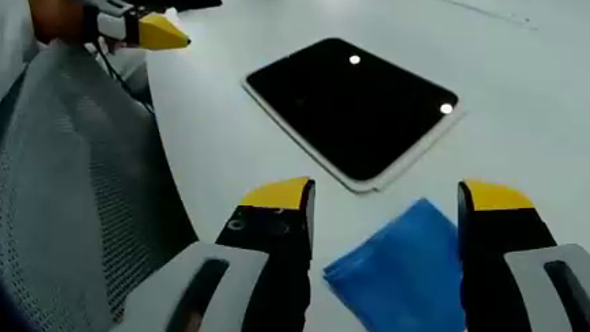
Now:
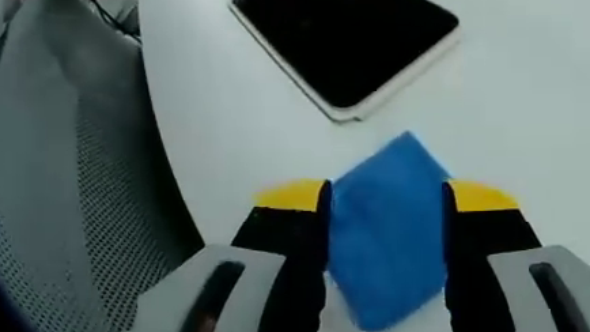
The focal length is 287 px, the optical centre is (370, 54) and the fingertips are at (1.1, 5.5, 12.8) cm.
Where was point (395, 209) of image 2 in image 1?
[419, 263]
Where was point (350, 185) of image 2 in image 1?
[373, 249]
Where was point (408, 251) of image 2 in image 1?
[431, 297]
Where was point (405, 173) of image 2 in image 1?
[423, 233]
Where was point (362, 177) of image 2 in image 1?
[383, 240]
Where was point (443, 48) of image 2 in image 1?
[448, 123]
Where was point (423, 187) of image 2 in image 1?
[439, 243]
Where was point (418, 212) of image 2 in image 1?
[439, 264]
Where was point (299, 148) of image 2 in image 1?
[324, 217]
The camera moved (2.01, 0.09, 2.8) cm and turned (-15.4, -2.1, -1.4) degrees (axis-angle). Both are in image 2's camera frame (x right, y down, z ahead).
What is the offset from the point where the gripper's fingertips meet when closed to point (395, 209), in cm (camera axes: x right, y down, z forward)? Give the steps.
Match in image 1: (419, 263)
Lens distortion: too large to triangulate
Estimated depth ≈ 14.9 cm
Right of the camera ≈ 1.4 cm
Down from the camera ≈ 9.0 cm
Offset = (right, down, depth) - fingertips = (1.4, 9.0, 14.9) - (1.1, 5.5, 12.8) = (0.3, 3.5, 2.1) cm
Between the fingers? no
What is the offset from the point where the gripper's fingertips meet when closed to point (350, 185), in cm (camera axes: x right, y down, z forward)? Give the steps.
Match in image 1: (373, 249)
Lens distortion: too large to triangulate
Estimated depth ≈ 16.0 cm
Right of the camera ≈ -1.3 cm
Down from the camera ≈ 7.9 cm
Offset = (right, down, depth) - fingertips = (-1.3, 7.9, 16.0) - (1.1, 5.5, 12.8) = (-2.4, 2.4, 3.2) cm
Between the fingers? no
